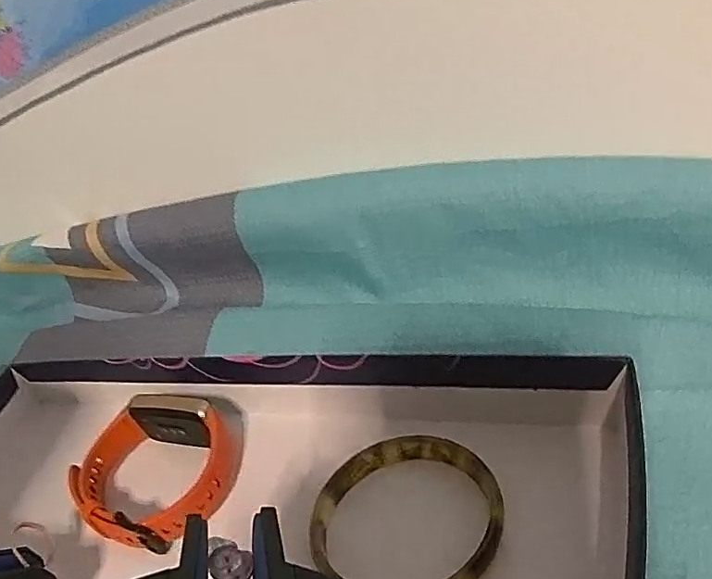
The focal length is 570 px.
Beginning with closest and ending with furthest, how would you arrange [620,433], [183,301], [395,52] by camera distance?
[620,433] → [395,52] → [183,301]

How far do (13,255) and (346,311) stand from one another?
0.920ft

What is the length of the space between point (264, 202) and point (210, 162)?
4.2 cm

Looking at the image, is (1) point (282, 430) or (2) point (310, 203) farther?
(2) point (310, 203)

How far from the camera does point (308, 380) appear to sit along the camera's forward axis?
0.682ft

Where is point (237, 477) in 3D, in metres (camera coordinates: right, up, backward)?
(-0.043, -0.070, -0.201)

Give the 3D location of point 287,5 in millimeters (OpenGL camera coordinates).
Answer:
(-24, 132, -238)

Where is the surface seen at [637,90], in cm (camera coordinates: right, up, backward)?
(12.4, 8.8, -21.3)

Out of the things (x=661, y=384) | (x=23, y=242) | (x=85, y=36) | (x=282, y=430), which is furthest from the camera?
(x=23, y=242)

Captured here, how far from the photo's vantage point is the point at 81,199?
354 millimetres

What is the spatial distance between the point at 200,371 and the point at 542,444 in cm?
13.6

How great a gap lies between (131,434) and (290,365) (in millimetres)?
80

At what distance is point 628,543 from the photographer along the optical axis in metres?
0.127

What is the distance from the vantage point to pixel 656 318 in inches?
8.31

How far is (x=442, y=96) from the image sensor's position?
0.811ft

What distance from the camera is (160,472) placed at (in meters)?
0.214

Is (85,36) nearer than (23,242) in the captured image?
Yes

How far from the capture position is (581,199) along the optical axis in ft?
0.769

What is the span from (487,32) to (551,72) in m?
0.031

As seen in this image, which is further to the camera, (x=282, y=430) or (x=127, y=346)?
(x=127, y=346)

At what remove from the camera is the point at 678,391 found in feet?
0.590

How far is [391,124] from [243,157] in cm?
8.5

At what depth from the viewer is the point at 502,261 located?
260mm
